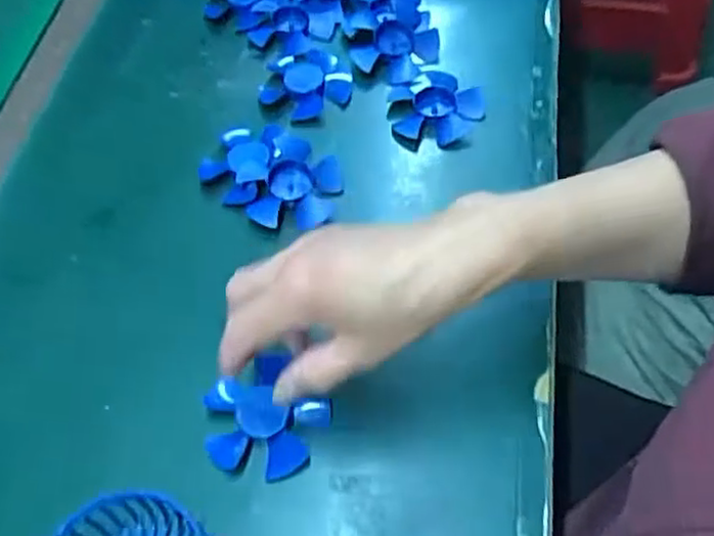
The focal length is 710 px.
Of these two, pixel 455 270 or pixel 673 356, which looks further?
pixel 673 356

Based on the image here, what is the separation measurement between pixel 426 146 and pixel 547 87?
10.9cm

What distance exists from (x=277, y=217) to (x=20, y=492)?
0.226 m

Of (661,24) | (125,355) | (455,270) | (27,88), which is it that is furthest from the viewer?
(661,24)

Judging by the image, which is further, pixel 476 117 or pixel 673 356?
pixel 673 356

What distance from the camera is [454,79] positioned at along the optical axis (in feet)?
1.802

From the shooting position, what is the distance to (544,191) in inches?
14.60

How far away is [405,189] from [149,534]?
27.7 centimetres

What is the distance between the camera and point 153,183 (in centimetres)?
52.0

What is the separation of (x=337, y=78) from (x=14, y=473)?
14.06 inches

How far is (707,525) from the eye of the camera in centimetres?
24.0

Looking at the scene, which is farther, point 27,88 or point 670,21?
point 670,21

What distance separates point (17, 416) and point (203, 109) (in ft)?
0.869

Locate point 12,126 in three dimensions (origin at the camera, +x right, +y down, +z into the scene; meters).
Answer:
(-0.268, -0.110, 0.555)

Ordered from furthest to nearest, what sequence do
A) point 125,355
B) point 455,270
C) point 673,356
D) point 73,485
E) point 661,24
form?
1. point 661,24
2. point 673,356
3. point 125,355
4. point 73,485
5. point 455,270

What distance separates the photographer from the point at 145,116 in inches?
21.68

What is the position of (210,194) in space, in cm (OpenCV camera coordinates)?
(-10.5, -5.2, 51.0)

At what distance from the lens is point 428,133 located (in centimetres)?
52.8

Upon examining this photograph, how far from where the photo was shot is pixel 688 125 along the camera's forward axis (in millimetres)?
388

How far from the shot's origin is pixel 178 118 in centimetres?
55.6

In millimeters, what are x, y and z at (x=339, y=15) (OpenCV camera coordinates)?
(-15, -213, 602)

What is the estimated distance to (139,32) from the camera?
59.8cm

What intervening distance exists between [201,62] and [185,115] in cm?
6.3
